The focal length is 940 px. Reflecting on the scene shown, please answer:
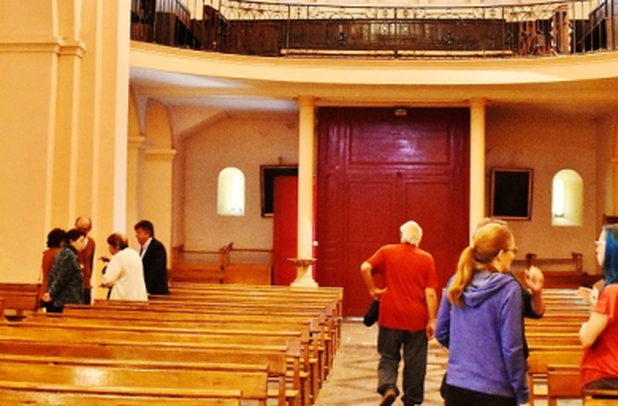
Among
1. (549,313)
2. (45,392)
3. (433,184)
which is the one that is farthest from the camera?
(433,184)

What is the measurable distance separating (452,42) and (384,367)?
11775 millimetres

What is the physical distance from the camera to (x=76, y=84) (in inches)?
420

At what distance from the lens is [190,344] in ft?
19.4

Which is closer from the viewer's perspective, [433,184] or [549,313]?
[549,313]

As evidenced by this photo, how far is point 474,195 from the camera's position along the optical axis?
655 inches

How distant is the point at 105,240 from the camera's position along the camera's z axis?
1105 centimetres

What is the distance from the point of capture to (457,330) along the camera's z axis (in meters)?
4.31

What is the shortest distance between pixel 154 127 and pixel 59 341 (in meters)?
12.8

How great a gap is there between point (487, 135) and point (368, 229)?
343 cm

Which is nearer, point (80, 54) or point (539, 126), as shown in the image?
point (80, 54)

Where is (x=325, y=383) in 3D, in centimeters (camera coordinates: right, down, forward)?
(16, 176, 928)

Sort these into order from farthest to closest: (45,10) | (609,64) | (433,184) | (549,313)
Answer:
1. (433,184)
2. (609,64)
3. (45,10)
4. (549,313)

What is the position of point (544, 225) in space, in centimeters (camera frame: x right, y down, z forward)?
(486, 47, 1943)

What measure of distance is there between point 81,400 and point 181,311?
403 centimetres

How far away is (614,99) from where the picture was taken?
16.1 meters

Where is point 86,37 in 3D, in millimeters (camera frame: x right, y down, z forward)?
(-2601, -1936, 10893)

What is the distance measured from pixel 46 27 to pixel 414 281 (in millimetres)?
5448

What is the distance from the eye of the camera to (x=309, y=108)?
16.8 metres

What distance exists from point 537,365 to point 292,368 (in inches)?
81.5

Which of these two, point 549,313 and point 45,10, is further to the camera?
point 45,10

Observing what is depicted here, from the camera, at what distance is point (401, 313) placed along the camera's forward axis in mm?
7397

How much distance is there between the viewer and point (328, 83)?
15919mm
